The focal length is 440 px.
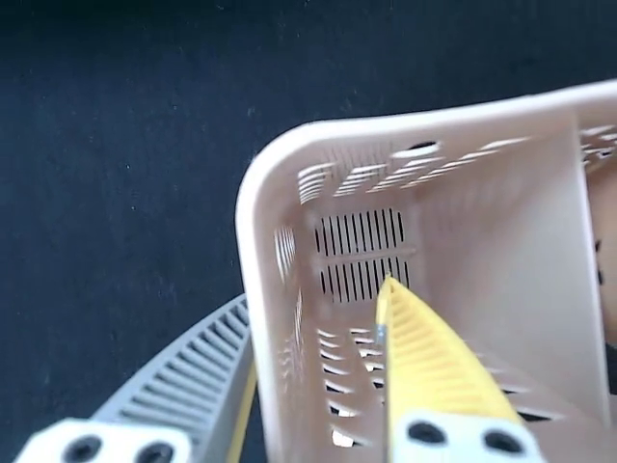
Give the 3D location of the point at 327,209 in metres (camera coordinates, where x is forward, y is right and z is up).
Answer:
(0.216, 0.015, 0.008)

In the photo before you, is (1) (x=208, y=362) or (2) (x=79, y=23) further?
(2) (x=79, y=23)

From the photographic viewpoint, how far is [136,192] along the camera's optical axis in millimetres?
223

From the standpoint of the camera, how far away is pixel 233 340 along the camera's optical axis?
0.339 ft

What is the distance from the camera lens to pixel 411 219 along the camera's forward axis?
21.8 cm

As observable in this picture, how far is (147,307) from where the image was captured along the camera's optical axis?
0.727 ft

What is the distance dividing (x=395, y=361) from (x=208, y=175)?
0.15 m

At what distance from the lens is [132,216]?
22.3cm

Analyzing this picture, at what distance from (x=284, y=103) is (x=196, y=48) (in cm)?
5.3

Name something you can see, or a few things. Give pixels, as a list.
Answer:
- basket (500,251)

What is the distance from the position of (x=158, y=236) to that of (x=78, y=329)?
0.06 m

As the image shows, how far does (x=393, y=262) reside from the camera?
21.9 centimetres

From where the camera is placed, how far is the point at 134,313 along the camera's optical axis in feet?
0.73

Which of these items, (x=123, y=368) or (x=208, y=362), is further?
(x=123, y=368)

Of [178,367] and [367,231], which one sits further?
[367,231]

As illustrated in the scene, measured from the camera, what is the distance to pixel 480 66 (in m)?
0.23

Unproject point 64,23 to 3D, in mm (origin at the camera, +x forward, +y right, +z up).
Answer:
(224, -119, 103)

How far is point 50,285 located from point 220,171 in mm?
103
